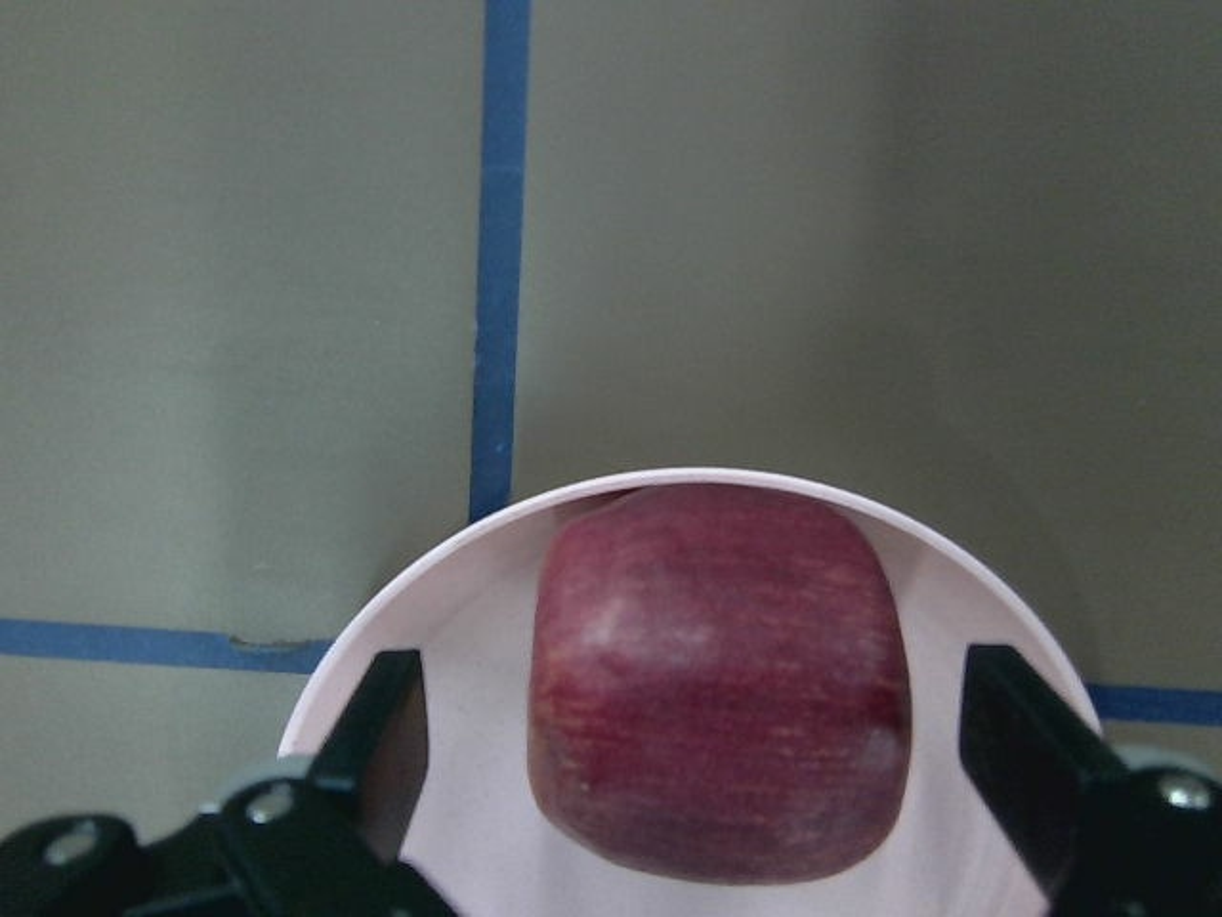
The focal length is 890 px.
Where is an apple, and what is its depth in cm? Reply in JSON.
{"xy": [718, 736], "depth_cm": 14.2}
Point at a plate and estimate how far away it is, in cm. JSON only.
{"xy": [482, 841], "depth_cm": 22.7}
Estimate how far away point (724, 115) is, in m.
0.197
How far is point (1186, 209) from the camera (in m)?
0.202
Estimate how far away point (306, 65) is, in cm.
19.4
